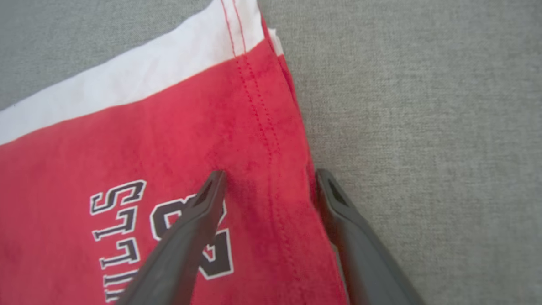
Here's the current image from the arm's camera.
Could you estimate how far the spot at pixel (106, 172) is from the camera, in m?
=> 0.120 m.
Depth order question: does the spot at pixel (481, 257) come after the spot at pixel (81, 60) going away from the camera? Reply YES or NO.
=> NO.
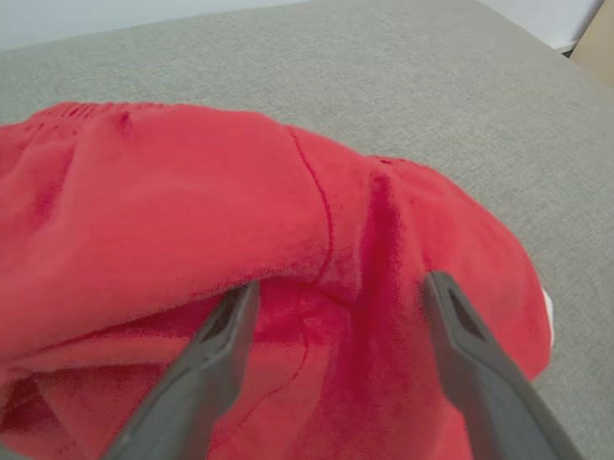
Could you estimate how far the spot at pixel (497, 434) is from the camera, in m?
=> 0.063 m.
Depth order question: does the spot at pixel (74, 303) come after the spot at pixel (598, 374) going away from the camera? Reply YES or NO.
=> NO.
